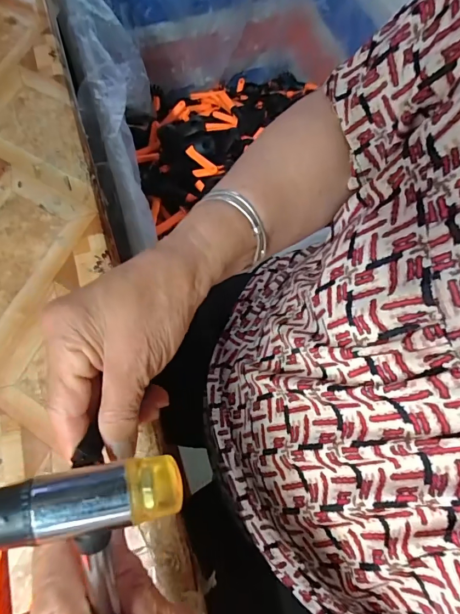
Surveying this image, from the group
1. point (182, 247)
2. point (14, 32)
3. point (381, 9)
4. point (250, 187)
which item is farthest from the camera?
point (381, 9)

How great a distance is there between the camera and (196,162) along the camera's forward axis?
77.0cm

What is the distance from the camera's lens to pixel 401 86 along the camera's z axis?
0.826 feet

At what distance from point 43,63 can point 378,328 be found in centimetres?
42.1

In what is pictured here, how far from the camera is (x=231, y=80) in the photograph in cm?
120.7

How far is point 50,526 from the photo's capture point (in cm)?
10.9

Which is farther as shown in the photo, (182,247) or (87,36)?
(87,36)

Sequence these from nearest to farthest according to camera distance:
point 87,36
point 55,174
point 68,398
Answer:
point 68,398
point 55,174
point 87,36

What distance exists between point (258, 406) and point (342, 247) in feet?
0.436

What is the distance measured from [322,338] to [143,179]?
1.992 ft

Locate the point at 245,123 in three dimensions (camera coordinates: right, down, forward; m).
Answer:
(0.024, -0.375, 0.831)

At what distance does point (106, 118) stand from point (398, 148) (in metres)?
0.553

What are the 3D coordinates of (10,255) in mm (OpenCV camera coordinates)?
(-188, -43, 315)

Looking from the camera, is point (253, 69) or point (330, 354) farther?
point (253, 69)

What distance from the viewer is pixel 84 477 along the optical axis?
119 mm

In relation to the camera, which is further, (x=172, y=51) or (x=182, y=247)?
(x=172, y=51)

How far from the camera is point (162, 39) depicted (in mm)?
1078

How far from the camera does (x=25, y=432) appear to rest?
268 mm

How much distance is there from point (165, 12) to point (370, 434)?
3.930ft

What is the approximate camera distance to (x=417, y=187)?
0.687 ft

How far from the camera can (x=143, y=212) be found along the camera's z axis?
0.624m

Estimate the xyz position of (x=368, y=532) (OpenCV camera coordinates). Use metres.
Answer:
(0.076, 0.129, 0.241)
